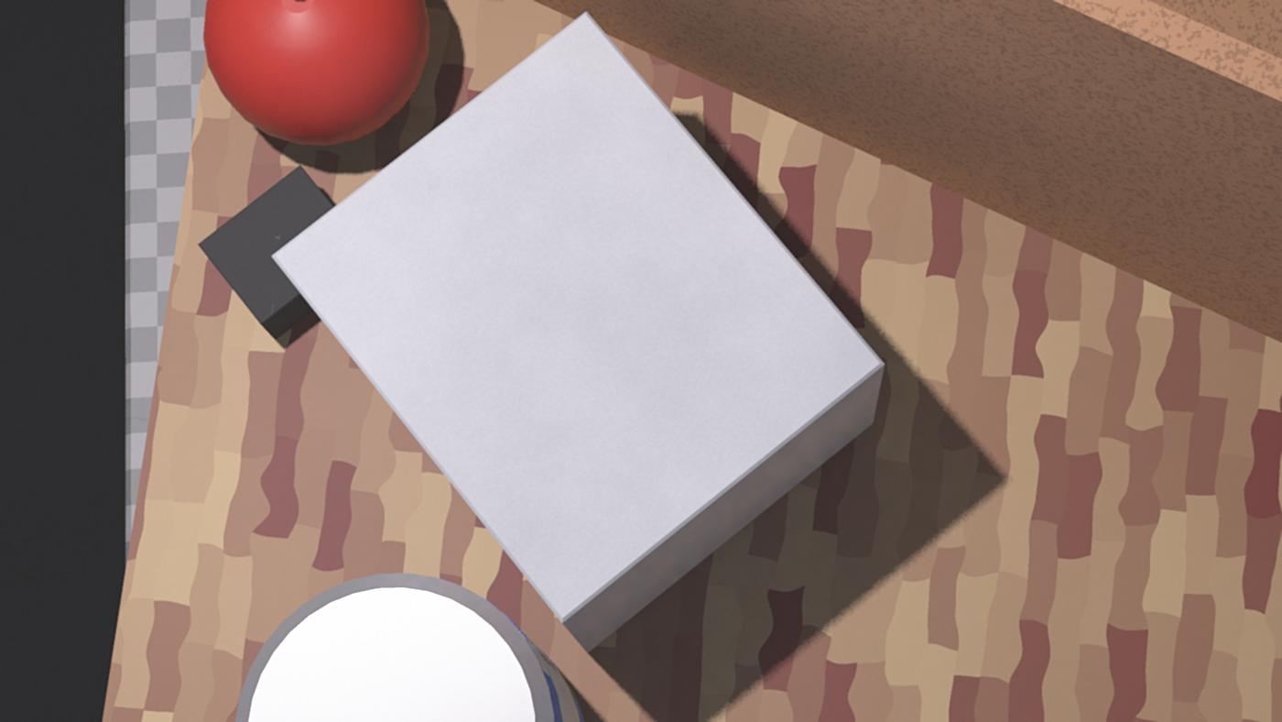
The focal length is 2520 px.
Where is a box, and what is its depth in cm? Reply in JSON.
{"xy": [587, 330], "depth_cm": 61.8}
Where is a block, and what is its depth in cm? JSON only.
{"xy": [259, 240], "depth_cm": 69.1}
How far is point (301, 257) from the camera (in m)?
0.626
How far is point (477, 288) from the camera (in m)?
0.622
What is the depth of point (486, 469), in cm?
61.3
